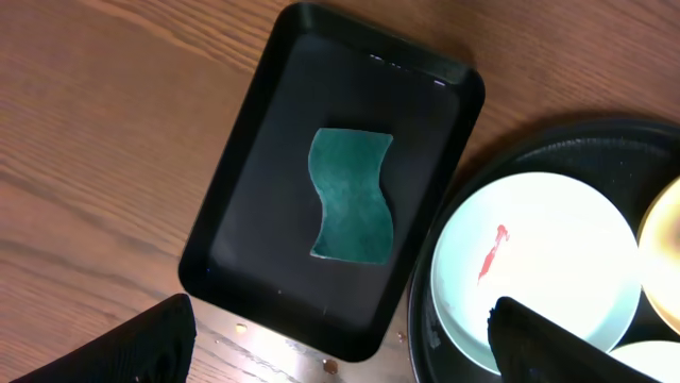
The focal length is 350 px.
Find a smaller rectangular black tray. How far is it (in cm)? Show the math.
Position in the image: (255, 127)
Opposite edges: (267, 326), (390, 35)
Size in pixels = √((390 − 267)² + (326 − 35)²) = 316 px
True size ≈ 27.4 cm
Distance from the camera = focal length × true size / size in pixels = 350 × 27.4 / 316 = 30.3 cm
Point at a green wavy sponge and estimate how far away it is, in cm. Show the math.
Position in the image: (351, 197)
Opposite edges: (350, 128), (351, 260)
Size in pixels = √((351 − 350)² + (260 − 128)²) = 132 px
True size ≈ 11.4 cm
Distance from the camera = focal length × true size / size in pixels = 350 × 11.4 / 132 = 30.2 cm
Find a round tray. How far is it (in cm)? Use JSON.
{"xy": [532, 144], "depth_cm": 30.9}
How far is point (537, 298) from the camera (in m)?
0.322
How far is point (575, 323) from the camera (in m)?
0.320
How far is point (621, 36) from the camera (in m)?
0.322
